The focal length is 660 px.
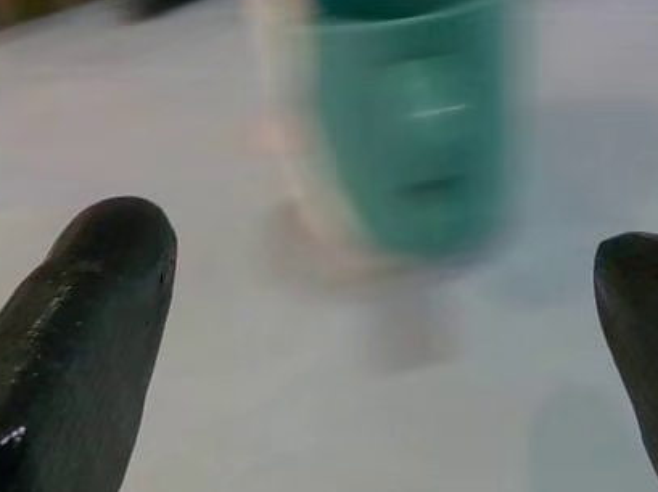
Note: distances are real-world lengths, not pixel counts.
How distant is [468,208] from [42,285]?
154 millimetres

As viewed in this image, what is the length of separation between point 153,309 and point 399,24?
10.9 cm

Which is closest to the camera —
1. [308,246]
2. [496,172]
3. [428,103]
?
[428,103]

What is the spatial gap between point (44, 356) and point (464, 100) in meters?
0.14

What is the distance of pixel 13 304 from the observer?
0.07 meters

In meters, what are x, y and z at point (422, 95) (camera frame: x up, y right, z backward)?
(0.041, 0.025, -0.173)

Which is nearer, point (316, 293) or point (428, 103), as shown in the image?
point (428, 103)

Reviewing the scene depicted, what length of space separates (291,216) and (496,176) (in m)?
0.09

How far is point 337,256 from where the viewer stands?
244 mm

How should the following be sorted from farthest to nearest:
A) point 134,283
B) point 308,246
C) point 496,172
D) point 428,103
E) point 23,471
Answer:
1. point 308,246
2. point 496,172
3. point 428,103
4. point 134,283
5. point 23,471

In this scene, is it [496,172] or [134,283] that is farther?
[496,172]

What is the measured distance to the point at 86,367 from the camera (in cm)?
6.8

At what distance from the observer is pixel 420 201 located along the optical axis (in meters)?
0.20

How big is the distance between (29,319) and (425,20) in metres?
0.13

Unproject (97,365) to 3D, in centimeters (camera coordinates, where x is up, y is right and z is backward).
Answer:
(-1.3, -2.5, -7.1)

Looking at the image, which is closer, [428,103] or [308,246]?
[428,103]

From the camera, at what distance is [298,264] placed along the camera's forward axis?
0.24 metres

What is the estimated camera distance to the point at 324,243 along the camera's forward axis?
25.1cm

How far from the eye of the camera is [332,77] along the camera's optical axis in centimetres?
18.9

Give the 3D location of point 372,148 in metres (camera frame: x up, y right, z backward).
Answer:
(0.029, 0.013, -0.194)

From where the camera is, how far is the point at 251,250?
0.838 feet

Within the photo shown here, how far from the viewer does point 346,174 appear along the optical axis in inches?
8.29
